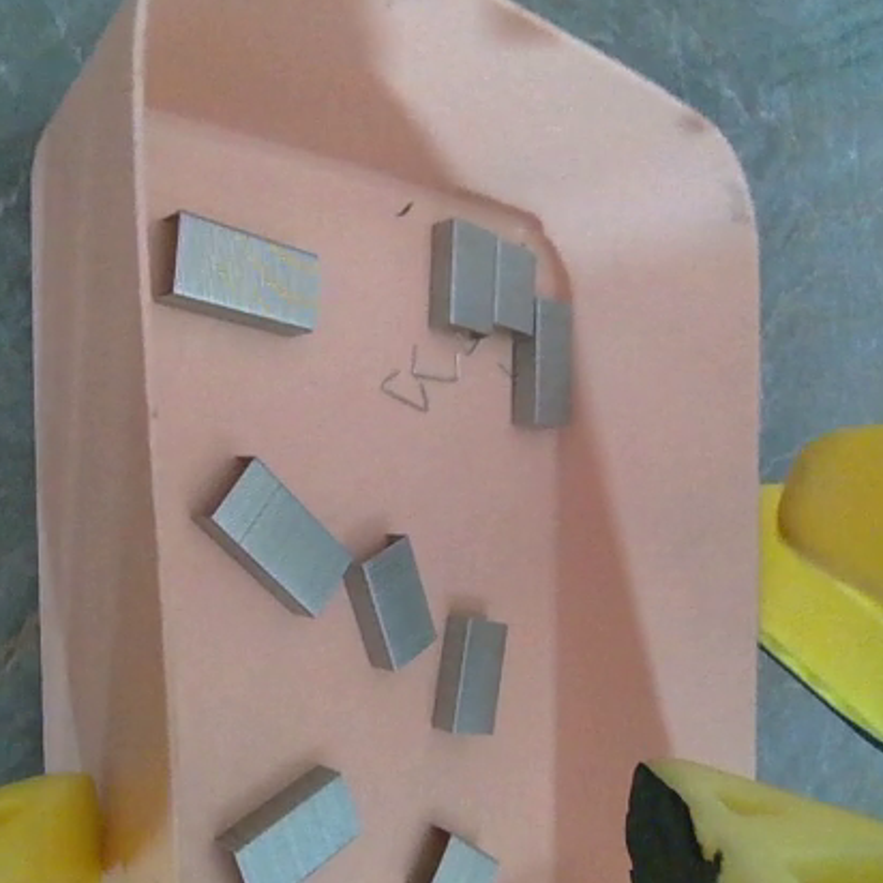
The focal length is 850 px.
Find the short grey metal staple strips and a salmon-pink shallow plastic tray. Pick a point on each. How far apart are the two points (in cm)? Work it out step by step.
Short grey metal staple strips: at (277, 532), depth ≈ 13.3 cm
Salmon-pink shallow plastic tray: at (652, 301), depth ≈ 17.1 cm
Gap across the image ≈ 8.5 cm
Depth gap = 17.1 - 13.3 = 3.8 cm
Total distance = √(gap across the image² + depth gap²) = √(8.5² + 3.8²) = 9.3 cm
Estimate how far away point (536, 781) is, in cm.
18.5
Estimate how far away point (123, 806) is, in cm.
8.7
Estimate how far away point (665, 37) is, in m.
0.223
